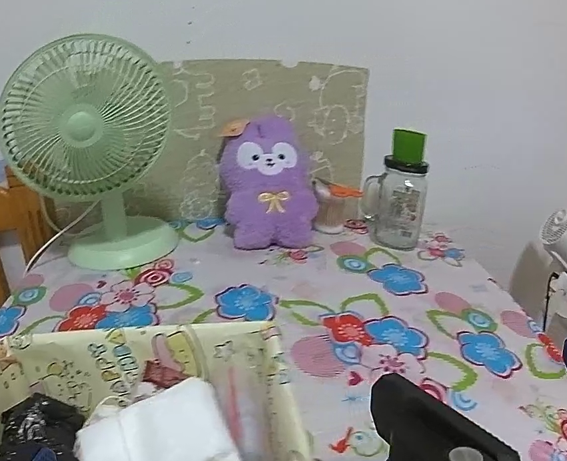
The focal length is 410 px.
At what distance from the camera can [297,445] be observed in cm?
17.2

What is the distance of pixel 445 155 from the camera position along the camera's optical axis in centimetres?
76.7

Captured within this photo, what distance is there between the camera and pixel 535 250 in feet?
2.90

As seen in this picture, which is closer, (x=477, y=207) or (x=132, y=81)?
(x=132, y=81)

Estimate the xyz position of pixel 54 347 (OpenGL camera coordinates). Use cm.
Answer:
(-15.2, -7.3, -23.5)

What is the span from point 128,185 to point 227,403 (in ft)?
1.23

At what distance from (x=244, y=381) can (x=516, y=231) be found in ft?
2.81

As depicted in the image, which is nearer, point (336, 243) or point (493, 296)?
point (493, 296)

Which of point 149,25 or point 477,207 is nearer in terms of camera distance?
point 149,25

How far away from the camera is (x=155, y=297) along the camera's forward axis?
1.557ft

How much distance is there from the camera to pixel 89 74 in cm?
41.5

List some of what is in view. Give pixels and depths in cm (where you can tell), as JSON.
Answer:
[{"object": "green desk fan", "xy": [86, 132], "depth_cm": 42.5}, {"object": "purple plush toy", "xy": [270, 186], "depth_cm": 60.7}, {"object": "folded white cloth", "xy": [160, 453], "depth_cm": 17.8}, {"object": "reddish scrap", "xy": [165, 372], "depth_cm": 23.7}, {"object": "clear pouch", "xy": [247, 433]}, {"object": "green lid", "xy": [409, 146], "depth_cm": 60.4}]

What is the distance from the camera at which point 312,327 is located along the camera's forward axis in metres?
0.43

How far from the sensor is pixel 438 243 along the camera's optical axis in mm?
695

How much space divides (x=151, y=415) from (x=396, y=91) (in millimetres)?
686

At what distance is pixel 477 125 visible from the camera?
0.75 meters

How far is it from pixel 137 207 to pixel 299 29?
42.6 centimetres

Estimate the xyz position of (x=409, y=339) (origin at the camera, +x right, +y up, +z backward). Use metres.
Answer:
(0.140, -0.112, -0.423)
